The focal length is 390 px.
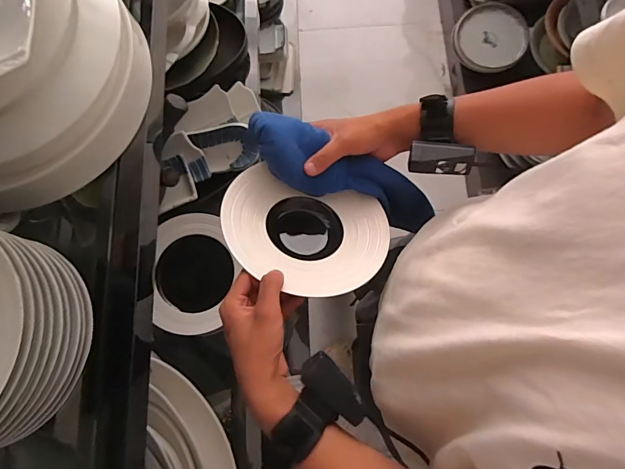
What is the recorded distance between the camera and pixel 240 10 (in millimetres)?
1043

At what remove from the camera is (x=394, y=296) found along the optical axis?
430 millimetres

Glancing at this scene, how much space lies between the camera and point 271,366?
0.366m

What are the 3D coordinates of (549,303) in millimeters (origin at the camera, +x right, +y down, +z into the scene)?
(136, 40, 231)

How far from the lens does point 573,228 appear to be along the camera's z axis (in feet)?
0.754

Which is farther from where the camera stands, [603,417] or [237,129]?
[237,129]

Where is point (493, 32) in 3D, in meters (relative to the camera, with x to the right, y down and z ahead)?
(0.631, -0.707, 1.399)

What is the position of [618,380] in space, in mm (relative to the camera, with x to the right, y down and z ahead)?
(133, 64, 176)

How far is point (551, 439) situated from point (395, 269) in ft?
0.920

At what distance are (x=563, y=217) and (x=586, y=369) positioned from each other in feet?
0.295

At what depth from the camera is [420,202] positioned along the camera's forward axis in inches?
20.10

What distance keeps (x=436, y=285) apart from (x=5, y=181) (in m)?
0.457

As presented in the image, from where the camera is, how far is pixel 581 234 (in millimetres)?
224

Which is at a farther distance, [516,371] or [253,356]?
[253,356]

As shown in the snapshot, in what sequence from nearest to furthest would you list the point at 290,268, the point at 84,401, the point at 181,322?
1. the point at 290,268
2. the point at 84,401
3. the point at 181,322

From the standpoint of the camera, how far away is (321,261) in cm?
44.8

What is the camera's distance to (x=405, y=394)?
36.7 cm

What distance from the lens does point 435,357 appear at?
0.312 metres

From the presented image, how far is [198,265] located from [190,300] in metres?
0.065

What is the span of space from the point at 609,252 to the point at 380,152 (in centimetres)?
30.6

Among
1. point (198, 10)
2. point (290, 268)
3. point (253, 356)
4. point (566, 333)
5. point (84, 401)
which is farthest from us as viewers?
point (198, 10)

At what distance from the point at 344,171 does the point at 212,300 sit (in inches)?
15.02

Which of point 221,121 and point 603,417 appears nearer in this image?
point 603,417
